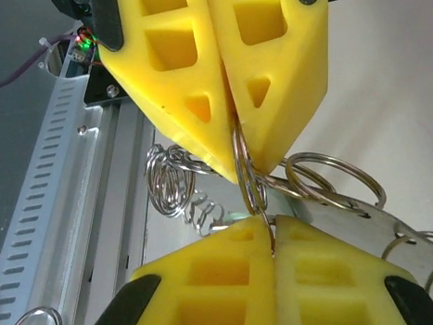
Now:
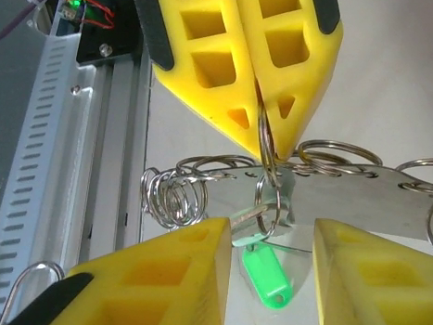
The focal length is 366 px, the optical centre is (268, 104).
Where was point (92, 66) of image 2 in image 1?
[99, 106]
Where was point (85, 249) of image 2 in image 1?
[85, 293]
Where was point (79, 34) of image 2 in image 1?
[87, 76]
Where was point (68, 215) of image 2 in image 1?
[69, 258]
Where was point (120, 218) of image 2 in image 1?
[121, 262]
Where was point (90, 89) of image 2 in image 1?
[96, 129]
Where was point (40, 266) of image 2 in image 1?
[38, 311]
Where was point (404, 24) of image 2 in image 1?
[404, 64]
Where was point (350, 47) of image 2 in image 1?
[350, 87]
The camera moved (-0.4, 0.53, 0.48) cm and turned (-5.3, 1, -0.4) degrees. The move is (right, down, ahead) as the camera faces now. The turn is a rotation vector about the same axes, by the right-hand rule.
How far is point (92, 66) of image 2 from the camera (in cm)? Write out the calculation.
In image 1: (99, 106)
Lens distortion: small
With the camera's turn undone = (99, 106) rotated by (5.3, -1, 0.4) degrees = (91, 71)
Disparity in y = 71 − 66 = 5 px, too small to triangulate
Depth ≈ 38.3 cm
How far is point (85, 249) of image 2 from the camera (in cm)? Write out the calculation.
In image 1: (85, 293)
Lens distortion: small
With the camera's turn undone = (85, 293) rotated by (5.3, -1, 0.4) degrees = (84, 252)
Disparity in y = 252 − 249 = 3 px, too small to triangulate
Depth ≈ 28.7 cm
